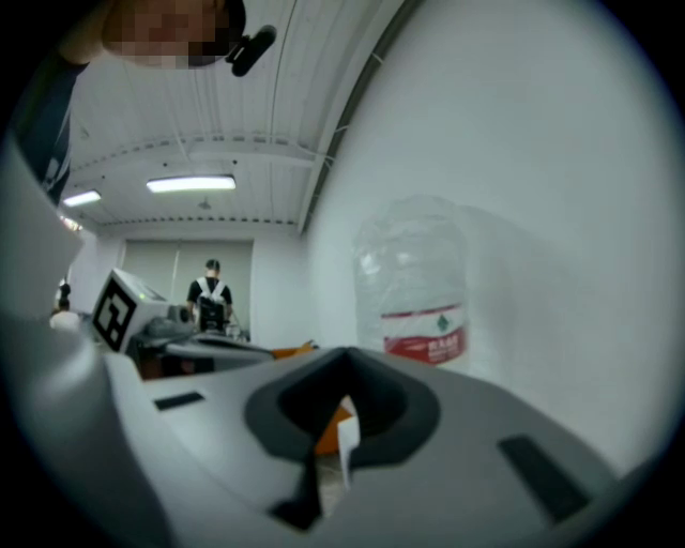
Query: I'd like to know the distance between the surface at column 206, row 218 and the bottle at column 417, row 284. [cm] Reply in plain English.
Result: Straight line: 389.1 centimeters.
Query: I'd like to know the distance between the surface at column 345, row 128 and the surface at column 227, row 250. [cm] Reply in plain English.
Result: Straight line: 307.9 centimeters.
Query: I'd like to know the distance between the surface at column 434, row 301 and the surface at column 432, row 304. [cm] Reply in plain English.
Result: Straight line: 0.6 centimeters.
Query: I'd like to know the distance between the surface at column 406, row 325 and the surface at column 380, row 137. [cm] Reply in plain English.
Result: Straight line: 96.0 centimeters.
